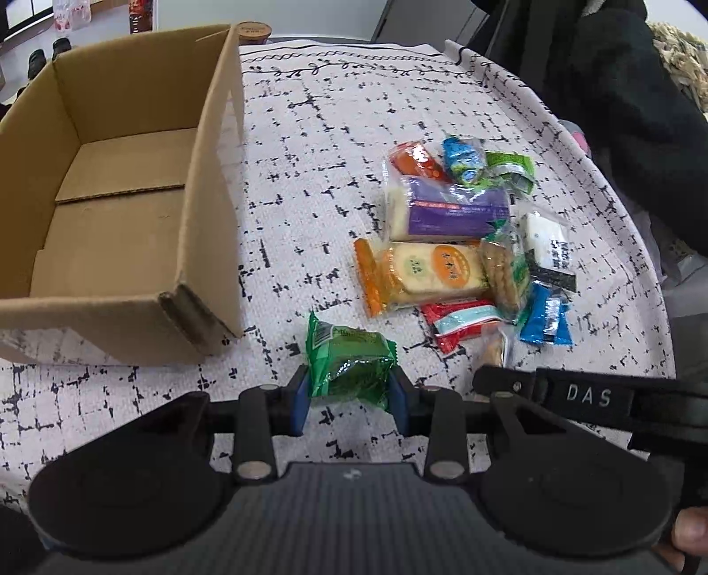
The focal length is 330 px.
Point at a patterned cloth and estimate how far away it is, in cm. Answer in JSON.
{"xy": [325, 110], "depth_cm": 26.9}
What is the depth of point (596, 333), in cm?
25.3
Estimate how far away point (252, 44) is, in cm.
86.2
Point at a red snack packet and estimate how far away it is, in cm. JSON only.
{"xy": [453, 322], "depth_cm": 20.6}
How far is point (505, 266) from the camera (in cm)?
20.8
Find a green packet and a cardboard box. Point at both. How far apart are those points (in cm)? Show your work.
Green packet: at (350, 362), depth ≈ 14.4 cm
Cardboard box: at (119, 226), depth ≈ 18.1 cm
Difference in the image plane ≈ 17.5 cm
Depth difference = 18.1 − 14.4 = 3.7 cm
Straight-line distance = √(difference in the image plane² + depth difference²) = √(17.5² + 3.7²) = 17.9 cm
